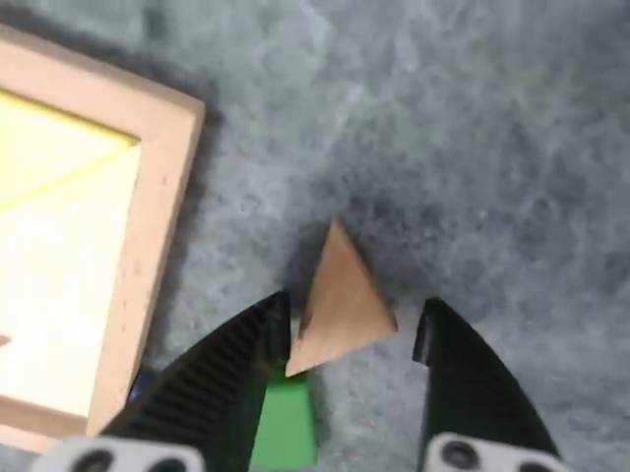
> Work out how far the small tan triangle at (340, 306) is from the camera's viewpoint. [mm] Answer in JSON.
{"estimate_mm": 112}
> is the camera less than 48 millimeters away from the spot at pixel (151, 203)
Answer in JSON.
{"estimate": false}
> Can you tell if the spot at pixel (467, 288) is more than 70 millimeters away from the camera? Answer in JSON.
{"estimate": true}
